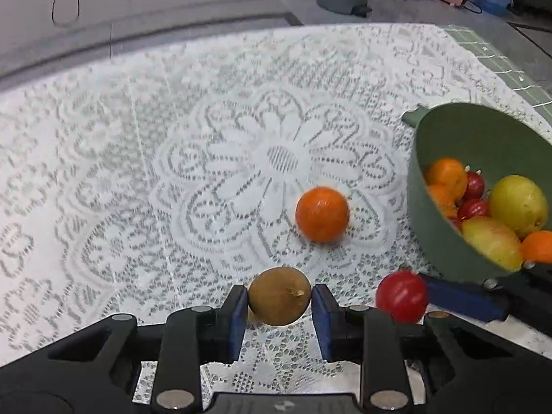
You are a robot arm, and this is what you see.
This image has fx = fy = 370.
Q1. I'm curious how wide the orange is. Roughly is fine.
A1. 4 cm.

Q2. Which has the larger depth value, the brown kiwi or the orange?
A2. The orange.

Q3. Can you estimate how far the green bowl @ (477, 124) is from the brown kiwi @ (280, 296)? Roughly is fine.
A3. 29 cm.

